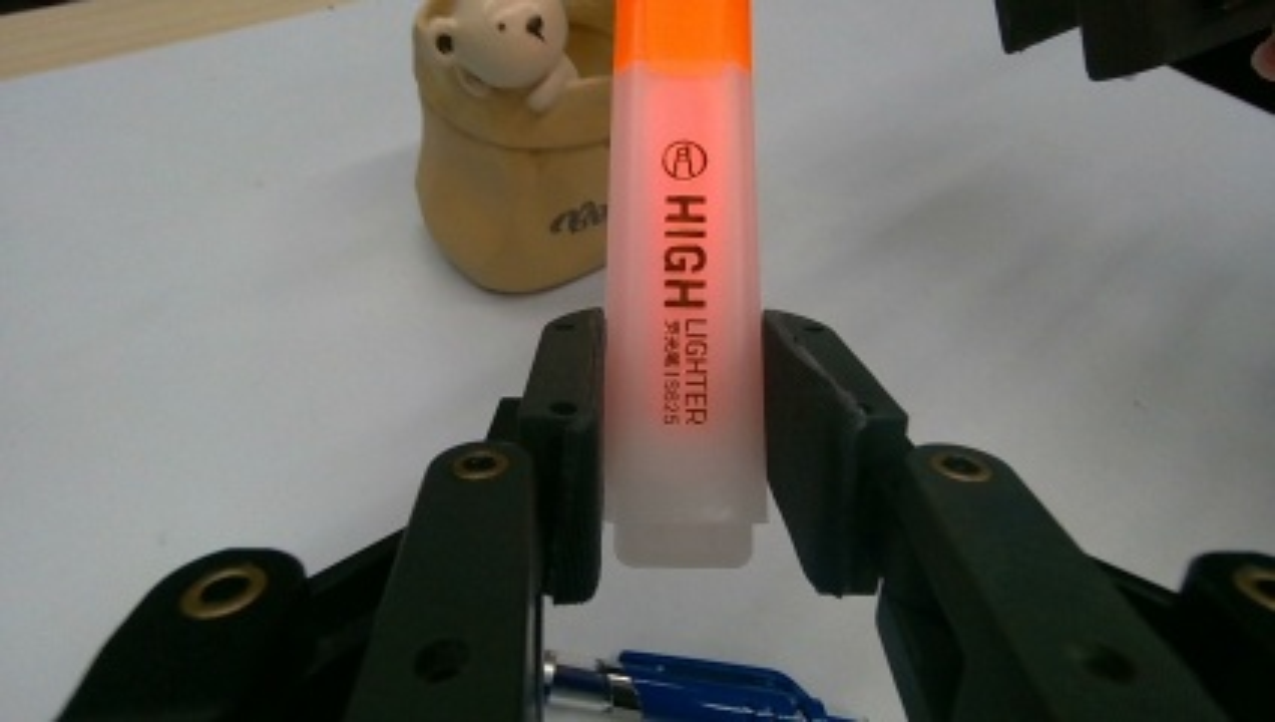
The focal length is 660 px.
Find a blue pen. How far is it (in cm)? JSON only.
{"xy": [657, 684], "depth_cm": 15.1}
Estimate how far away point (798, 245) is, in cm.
25.9
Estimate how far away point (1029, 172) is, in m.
0.311
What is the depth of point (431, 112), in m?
0.190
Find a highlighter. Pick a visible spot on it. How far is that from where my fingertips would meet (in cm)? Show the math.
Where the fingertips would meet: pixel (695, 372), depth ~ 11.2 cm
Highlighter: pixel (684, 455), depth ~ 9.2 cm
Ahead = object depth - fingertip depth = 9.2 - 11.2 = -2.0 cm
Right of the fingertips ~ -0.3 cm
Down from the fingertips ~ 1.1 cm
Distance = sqrt(ahead**2 + right**2 + down**2) = sqrt((-2.0)**2 + (-0.3)**2 + 1.1**2) = 2.3 cm
